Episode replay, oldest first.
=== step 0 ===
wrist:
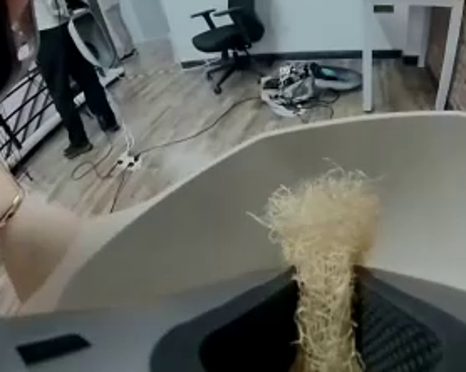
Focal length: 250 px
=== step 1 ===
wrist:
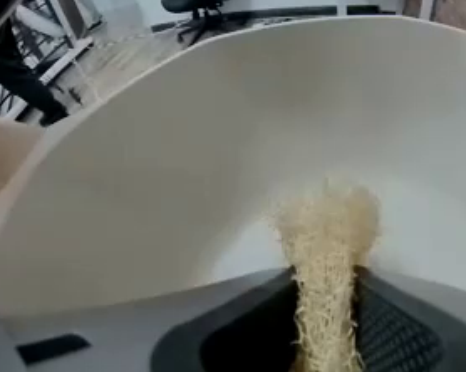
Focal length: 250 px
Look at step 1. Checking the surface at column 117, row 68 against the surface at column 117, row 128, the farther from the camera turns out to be the surface at column 117, row 68.
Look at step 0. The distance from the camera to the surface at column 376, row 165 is 13 centimeters.
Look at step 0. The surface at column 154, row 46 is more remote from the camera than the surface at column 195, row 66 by 133 centimeters.
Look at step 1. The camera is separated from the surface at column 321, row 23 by 12 centimeters.
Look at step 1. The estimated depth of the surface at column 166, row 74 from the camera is 14 centimeters.
